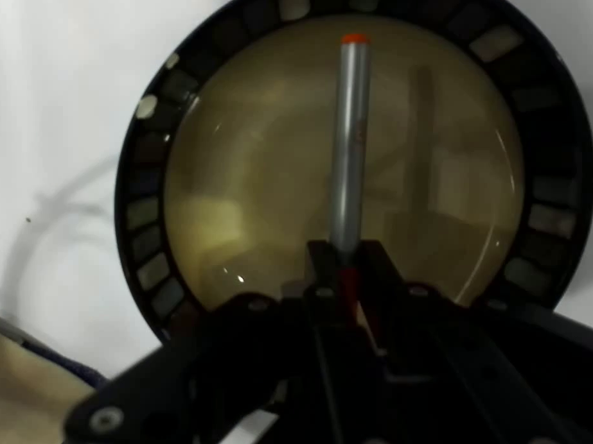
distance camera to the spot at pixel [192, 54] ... 6.9 inches
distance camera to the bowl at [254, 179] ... 9.4 inches
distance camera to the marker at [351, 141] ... 6.8 inches
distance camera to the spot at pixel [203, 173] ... 8.9 inches
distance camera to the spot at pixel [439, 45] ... 8.1 inches
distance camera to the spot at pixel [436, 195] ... 9.7 inches
